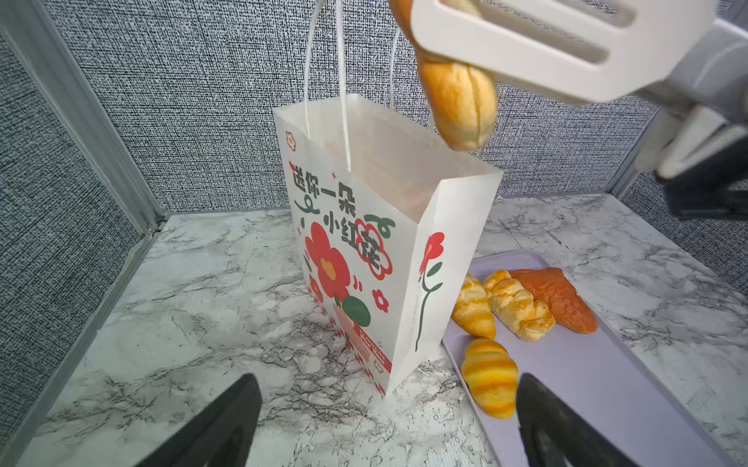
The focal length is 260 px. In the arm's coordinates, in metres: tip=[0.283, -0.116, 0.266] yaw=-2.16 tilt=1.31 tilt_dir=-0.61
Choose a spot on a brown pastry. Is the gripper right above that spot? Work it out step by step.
Brown pastry: pixel (546, 283)
Spot straight below the gripper: below the image
Gap right in the image ~ 0.284 m
Gap up in the image ~ 0.236 m
Image right, in the arm's axes = (cos(yaw), sin(yaw)) = (cos(-2.16), sin(-2.16)) = (-0.556, -0.831)
Image up, in the arm's axes = (-sin(yaw), cos(yaw)) = (0.831, -0.556)
Move = gap right * image right + gap up * image up = 0.284 * (-0.556, -0.831) + 0.236 * (0.831, -0.556) = (0.038, -0.367) m
New position = tip + move = (0.283, -0.116) + (0.038, -0.367) = (0.321, -0.483) m
Length of the move = sqrt(0.038**2 + (-0.367)**2) = 0.369 m
Lined up (within 0.02 m)? 0.369 >= 0.02, so no
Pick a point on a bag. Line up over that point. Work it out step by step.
Bag: pixel (390, 219)
Spot straight below the gripper: below the image
Gap right in the image ~ 0.005 m
Gap up in the image ~ 0.100 m
Image right, in the arm's axes = (cos(yaw), sin(yaw)) = (cos(-2.16), sin(-2.16)) = (-0.556, -0.831)
Image up, in the arm's axes = (-sin(yaw), cos(yaw)) = (0.831, -0.556)
Move = gap right * image right + gap up * image up = 0.005 * (-0.556, -0.831) + 0.100 * (0.831, -0.556) = (0.080, -0.060) m
New position = tip + move = (0.283, -0.116) + (0.080, -0.060) = (0.363, -0.176) m
Length of the move = sqrt(0.080**2 + (-0.060)**2) = 0.100 m
Lined up already (within 0.02 m)? 0.100 >= 0.02, so no
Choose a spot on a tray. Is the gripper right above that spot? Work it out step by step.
Tray: pixel (588, 367)
Spot straight below the gripper: below the image
Gap right in the image ~ 0.318 m
Gap up in the image ~ 0.129 m
Image right, in the arm's axes = (cos(yaw), sin(yaw)) = (cos(-2.16), sin(-2.16)) = (-0.556, -0.831)
Image up, in the arm's axes = (-sin(yaw), cos(yaw)) = (0.831, -0.556)
Move = gap right * image right + gap up * image up = 0.318 * (-0.556, -0.831) + 0.129 * (0.831, -0.556) = (-0.070, -0.336) m
New position = tip + move = (0.283, -0.116) + (-0.070, -0.336) = (0.213, -0.452) m
Length of the move = sqrt((-0.070)**2 + (-0.336)**2) = 0.343 m
Lined up (within 0.02 m)? 0.343 >= 0.02, so no
